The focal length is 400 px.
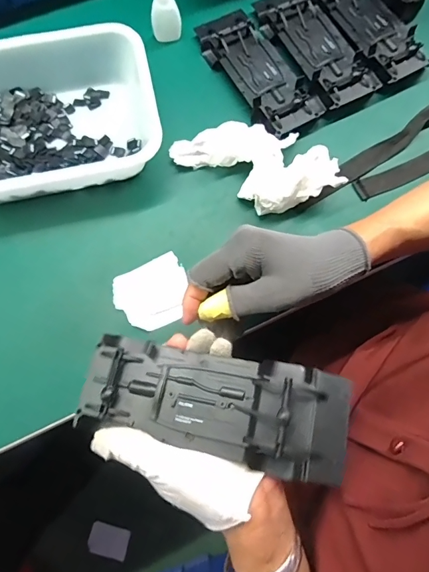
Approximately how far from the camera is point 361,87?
0.47 m

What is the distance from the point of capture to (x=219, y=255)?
1.031 feet

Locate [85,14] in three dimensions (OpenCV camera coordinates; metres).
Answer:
(-0.176, -0.373, 0.544)

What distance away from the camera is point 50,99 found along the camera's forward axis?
48.0 cm

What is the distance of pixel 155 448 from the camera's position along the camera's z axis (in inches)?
10.94

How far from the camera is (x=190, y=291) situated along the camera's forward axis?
327mm

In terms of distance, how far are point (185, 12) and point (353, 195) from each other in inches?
12.76

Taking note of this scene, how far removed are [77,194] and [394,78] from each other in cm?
40.0

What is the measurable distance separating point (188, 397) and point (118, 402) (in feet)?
0.17

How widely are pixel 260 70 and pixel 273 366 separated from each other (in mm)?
364

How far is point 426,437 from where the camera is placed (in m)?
0.27

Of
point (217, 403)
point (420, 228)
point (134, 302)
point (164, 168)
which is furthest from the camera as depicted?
point (164, 168)

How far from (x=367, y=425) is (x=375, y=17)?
0.49 meters

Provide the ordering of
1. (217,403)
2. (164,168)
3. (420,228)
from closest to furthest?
(217,403), (420,228), (164,168)

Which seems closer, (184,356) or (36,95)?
(184,356)

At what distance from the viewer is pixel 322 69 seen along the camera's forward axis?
474 millimetres

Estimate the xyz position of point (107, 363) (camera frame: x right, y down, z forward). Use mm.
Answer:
(-84, 61, 311)

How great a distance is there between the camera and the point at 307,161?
42.9 centimetres

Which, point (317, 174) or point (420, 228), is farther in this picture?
point (317, 174)

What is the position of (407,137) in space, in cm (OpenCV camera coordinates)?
(22.8, -17.5, 46.8)

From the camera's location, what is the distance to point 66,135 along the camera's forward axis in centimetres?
47.2

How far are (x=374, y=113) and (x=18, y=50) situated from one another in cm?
42.5

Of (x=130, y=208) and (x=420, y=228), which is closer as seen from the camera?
(x=420, y=228)
